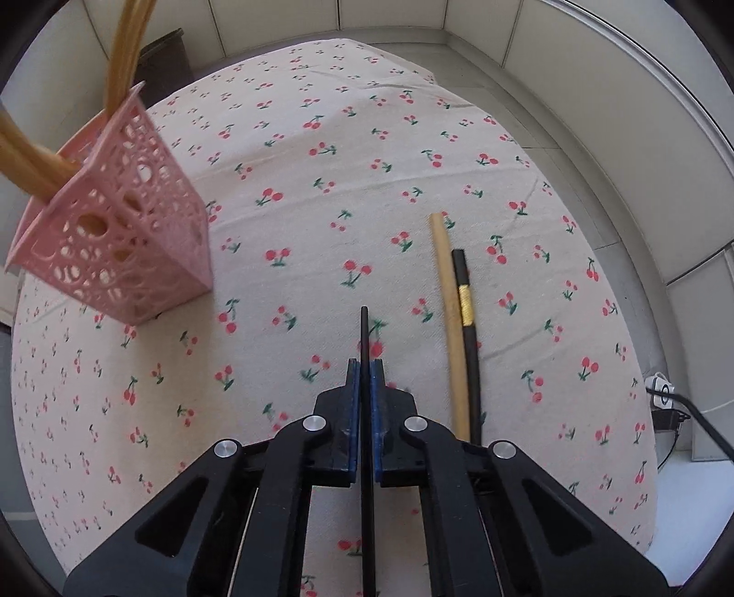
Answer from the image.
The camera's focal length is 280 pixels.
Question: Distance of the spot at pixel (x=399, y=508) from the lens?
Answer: 4.1 inches.

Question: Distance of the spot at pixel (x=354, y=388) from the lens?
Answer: 4.0 inches.

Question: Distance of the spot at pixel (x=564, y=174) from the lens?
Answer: 20.3 inches.

